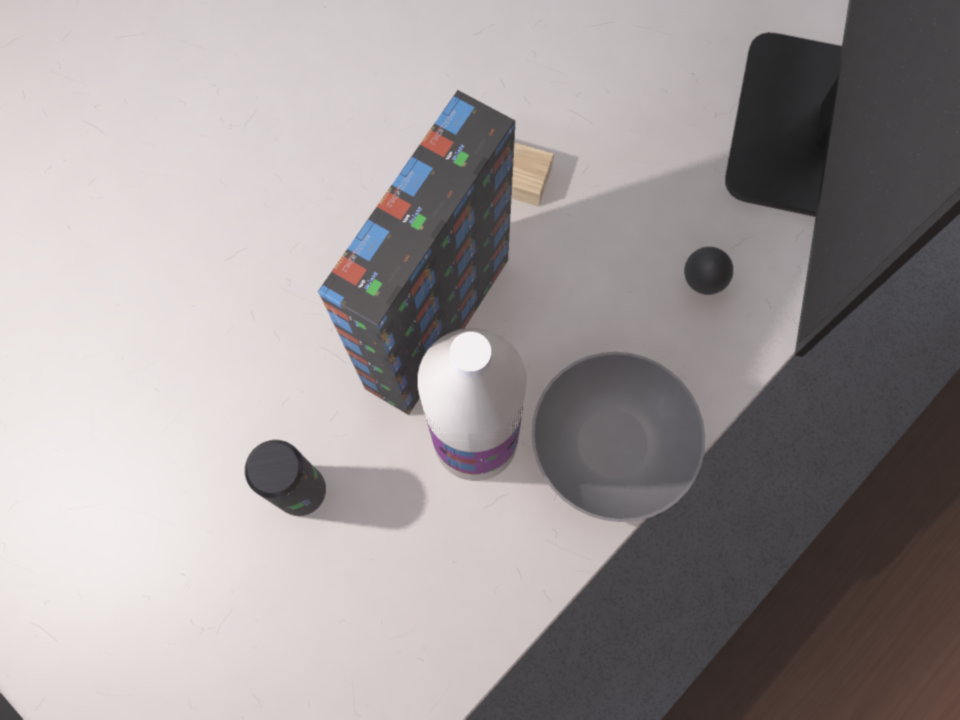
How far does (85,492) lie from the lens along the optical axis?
98.6 centimetres

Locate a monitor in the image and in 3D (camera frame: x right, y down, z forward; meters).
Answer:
(868,146), at (0.333, -0.183, 0.826)

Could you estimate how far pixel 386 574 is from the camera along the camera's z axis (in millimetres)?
961

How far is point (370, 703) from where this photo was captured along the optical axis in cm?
92.6

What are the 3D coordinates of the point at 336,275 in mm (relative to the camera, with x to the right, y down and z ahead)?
(-110, -64, 735)

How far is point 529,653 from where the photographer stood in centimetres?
166.4

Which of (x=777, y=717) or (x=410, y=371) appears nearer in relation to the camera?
(x=410, y=371)

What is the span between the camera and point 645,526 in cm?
172.4

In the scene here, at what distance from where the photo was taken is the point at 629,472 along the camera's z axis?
0.984 meters

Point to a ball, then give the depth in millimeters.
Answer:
(708, 270), 997 millimeters

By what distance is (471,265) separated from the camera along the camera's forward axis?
0.902m

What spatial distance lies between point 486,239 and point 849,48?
427 millimetres

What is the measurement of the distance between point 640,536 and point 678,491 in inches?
31.75

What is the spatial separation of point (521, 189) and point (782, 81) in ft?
1.100

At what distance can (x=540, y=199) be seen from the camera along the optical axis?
106.6cm

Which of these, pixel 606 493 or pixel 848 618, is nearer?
pixel 606 493

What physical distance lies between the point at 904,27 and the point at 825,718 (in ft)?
2.173

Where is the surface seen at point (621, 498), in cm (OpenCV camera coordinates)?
(14.2, 13.9, 96.6)

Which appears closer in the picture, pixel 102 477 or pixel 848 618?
pixel 102 477
